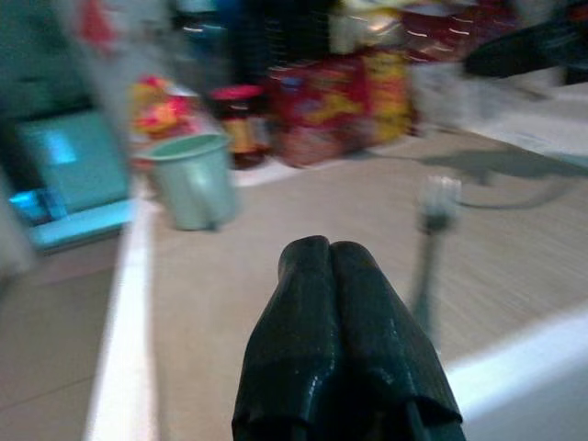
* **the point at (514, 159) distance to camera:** 41 cm
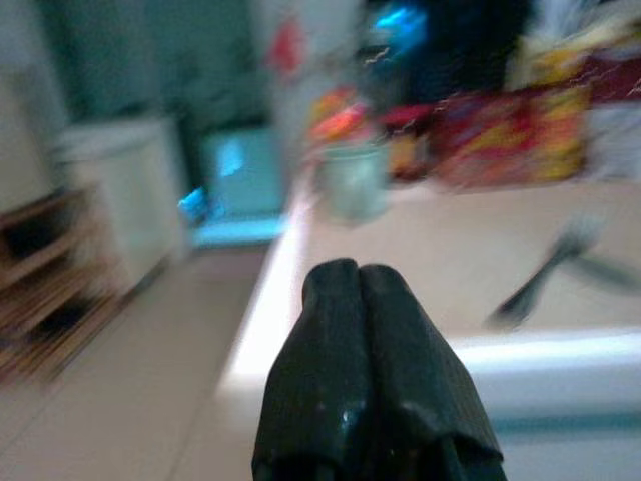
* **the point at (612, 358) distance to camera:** 23 cm
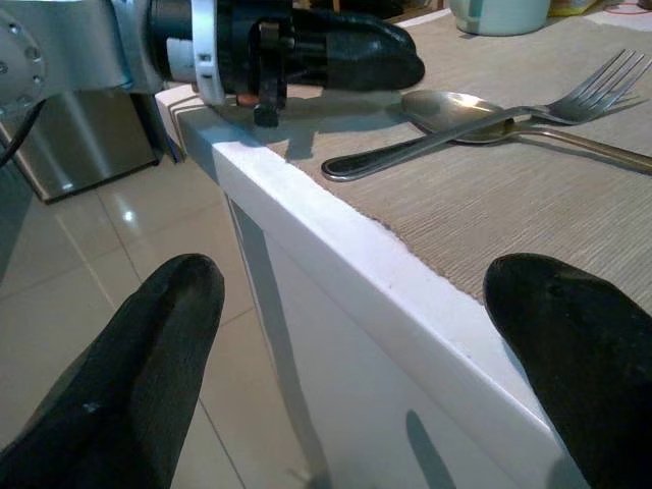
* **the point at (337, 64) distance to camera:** 20 cm
